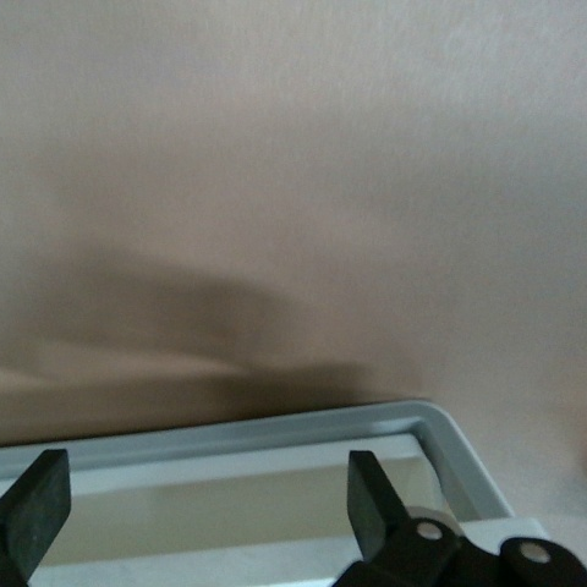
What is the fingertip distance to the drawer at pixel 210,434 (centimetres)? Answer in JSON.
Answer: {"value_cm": 5.2}
